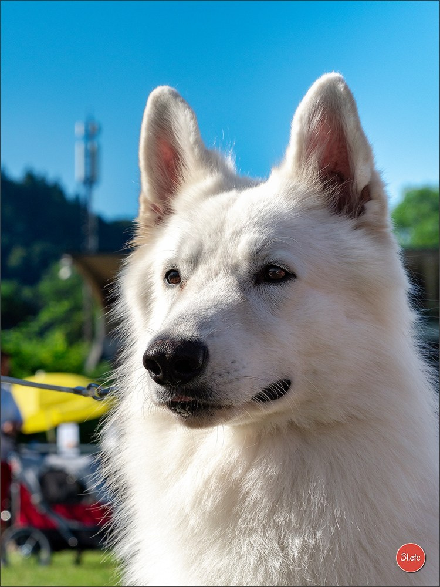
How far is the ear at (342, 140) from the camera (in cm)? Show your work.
Endpoints: (325, 74), (377, 225)
Real span ~ 11.8 cm
Span in the image = sqrt((377 - 325)**2 + (225 - 74)**2) = 160 px
Focal length ~ 2370 px
Depth = focal length * real span / span in the image = 2370 * 11.8 / 160 = 174.8 cm
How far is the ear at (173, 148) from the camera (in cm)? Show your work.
Endpoints: (159, 86), (158, 224)
Real span ~ 10.4 cm
Span in the image = sqrt((159 - 158)**2 + (224 - 86)**2) = 138 px
Depth = focal length * real span / span in the image = 2370 * 10.4 / 138 = 178.6 cm
